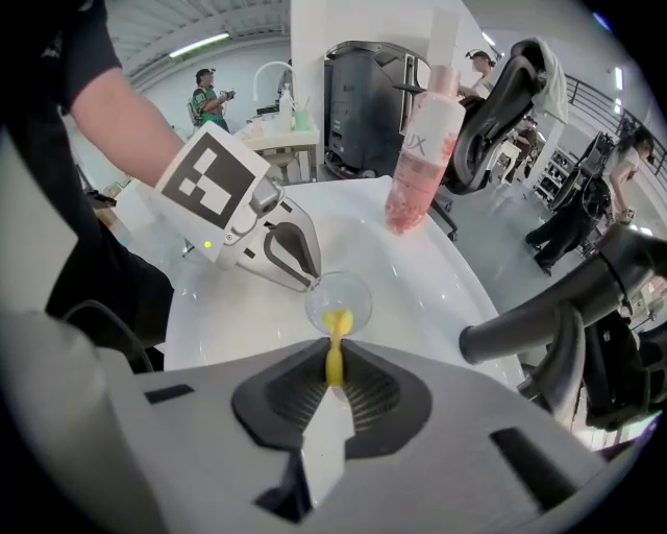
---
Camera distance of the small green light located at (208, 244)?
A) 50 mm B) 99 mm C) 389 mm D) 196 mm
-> B) 99 mm
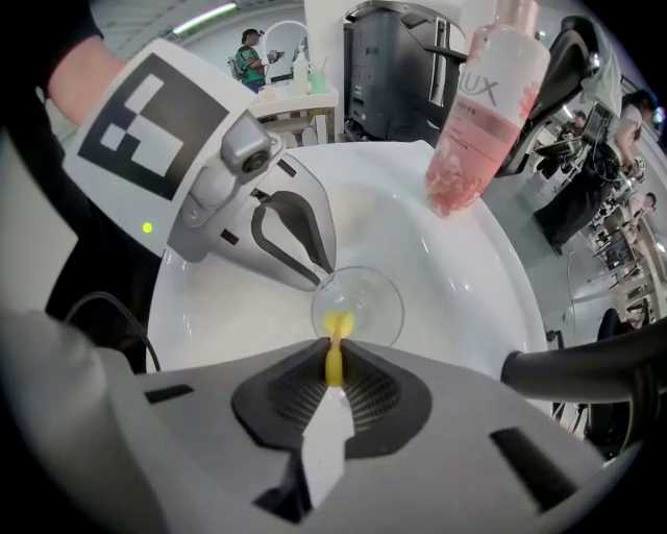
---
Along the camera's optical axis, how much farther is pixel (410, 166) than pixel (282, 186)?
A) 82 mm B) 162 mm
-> A) 82 mm
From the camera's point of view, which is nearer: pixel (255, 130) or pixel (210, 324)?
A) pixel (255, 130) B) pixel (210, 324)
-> A) pixel (255, 130)
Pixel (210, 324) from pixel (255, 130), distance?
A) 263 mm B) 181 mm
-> B) 181 mm
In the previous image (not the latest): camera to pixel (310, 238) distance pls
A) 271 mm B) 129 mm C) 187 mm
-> C) 187 mm
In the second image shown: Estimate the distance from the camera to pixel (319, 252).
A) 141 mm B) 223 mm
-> A) 141 mm
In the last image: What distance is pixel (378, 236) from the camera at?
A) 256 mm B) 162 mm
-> B) 162 mm
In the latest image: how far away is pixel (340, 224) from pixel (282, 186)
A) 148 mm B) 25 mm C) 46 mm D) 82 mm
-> D) 82 mm
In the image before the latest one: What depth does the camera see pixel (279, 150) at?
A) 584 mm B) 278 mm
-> A) 584 mm
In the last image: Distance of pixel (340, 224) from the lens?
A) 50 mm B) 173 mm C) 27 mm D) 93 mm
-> B) 173 mm
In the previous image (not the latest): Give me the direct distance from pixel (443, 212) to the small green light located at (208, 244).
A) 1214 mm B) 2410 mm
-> A) 1214 mm
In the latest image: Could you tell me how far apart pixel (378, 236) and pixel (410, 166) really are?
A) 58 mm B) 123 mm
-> B) 123 mm
